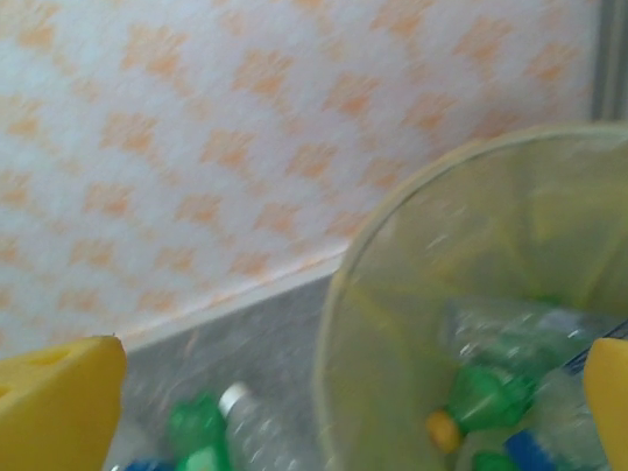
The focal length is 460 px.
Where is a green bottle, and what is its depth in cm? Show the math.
Pixel: (196, 424)
Endpoints: (170, 441), (224, 431)
Size in pixels = √((224 − 170)² + (441 − 431)²) = 55 px
Actual size ≈ 5.9 cm
Depth = focal length × actual size ÷ size in pixels = 460 × 5.9 ÷ 55 = 49.3 cm
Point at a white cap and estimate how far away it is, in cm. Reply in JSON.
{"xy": [238, 389], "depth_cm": 50.4}
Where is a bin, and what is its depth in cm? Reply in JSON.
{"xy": [600, 218], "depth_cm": 31.3}
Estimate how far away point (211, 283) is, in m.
0.63
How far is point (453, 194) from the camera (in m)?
0.30
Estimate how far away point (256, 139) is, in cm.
47.9
